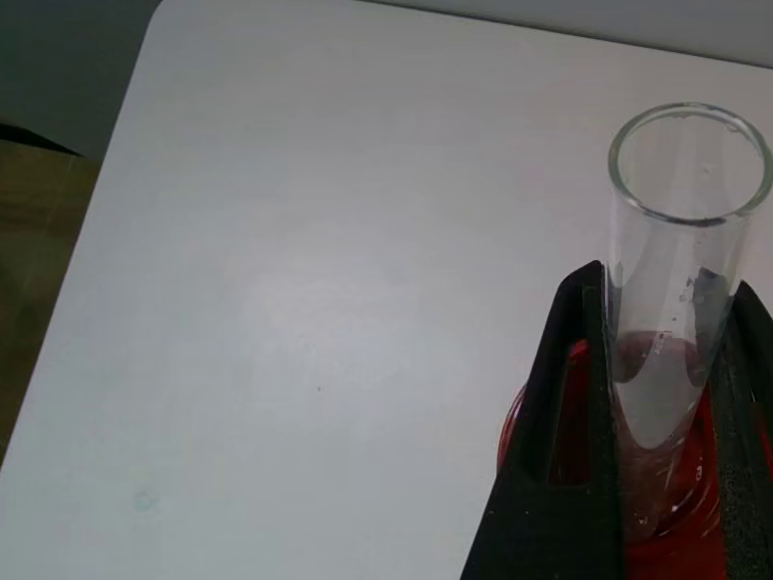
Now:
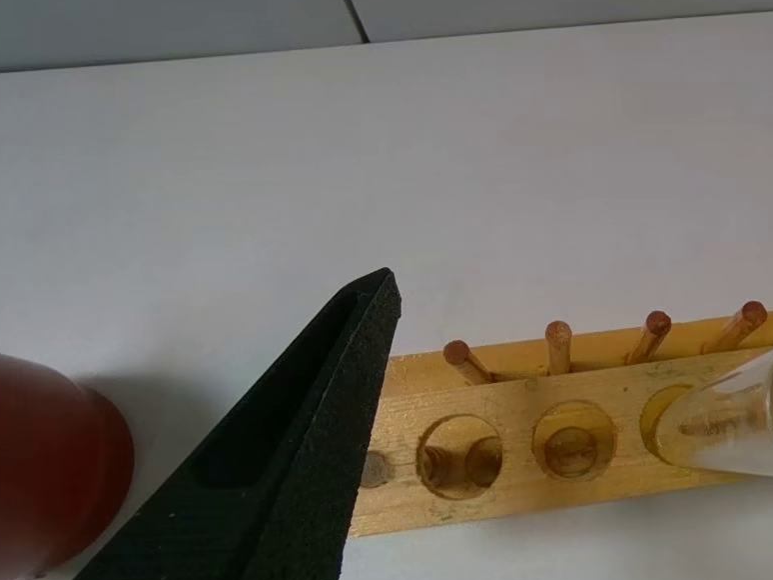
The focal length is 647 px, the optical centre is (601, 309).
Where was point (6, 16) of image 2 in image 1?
[681, 8]
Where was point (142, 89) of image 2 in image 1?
[738, 90]
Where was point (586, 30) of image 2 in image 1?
out of view
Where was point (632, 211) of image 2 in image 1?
out of view
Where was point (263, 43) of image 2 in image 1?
out of view
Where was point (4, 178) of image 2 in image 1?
[608, 148]
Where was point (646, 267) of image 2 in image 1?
out of view
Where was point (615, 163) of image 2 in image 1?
out of view
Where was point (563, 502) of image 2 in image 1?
out of view
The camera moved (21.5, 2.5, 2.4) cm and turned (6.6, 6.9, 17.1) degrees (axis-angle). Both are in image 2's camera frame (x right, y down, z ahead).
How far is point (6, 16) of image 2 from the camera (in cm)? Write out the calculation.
Match in image 1: (681, 8)
Lens distortion: small
Corrected for the turn = (681, 8) rotated by (-6.6, -6.9, -17.1) degrees = (525, 95)
Disparity in x = 525 - 6 = 519 px
Pixels from centre = 525 - 601 = -76 px
Depth = (focal length * move right - pixels from centre * move ahead) / disparity = (647 * 21.5 - (-76) * 2.4) / 519 = (13910.5 - (-182.4)) / 519 = 14092.9 / 519 = 27.2 cm
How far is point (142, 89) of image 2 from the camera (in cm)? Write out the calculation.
Match in image 1: (738, 90)
Lens distortion: small
Corrected for the turn = (738, 90) rotated by (-6.6, -6.9, -17.1) degrees = (600, 154)
Disparity in x = 600 - 142 = 458 px
Pixels from centre = 600 - 601 = -1 px
Depth = (focal length * move right - pixels from centre * move ahead) / disparity = (647 * 21.5 - (-1) * 2.4) / 458 = (13910.5 - (-2.4)) / 458 = 13912.9 / 458 = 30.4 cm
